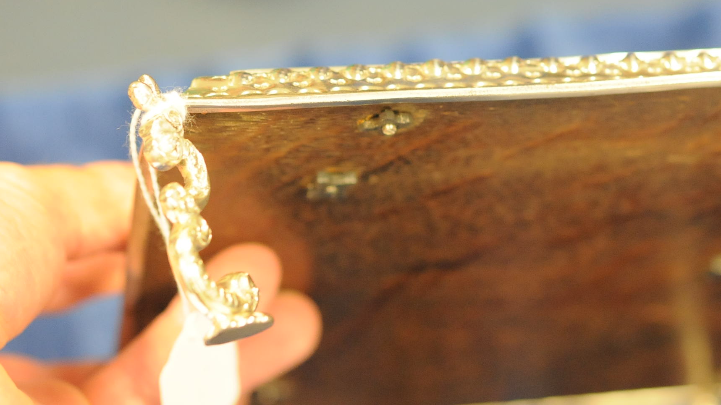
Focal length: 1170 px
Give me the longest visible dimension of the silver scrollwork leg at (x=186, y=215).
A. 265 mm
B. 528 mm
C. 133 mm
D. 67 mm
D. 67 mm
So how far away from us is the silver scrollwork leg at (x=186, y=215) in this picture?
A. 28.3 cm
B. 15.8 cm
A. 28.3 cm
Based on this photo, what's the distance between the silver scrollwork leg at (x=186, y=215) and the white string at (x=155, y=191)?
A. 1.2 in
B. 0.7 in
B. 0.7 in
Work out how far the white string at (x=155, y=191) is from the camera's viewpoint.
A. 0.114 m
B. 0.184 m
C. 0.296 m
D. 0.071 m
C. 0.296 m
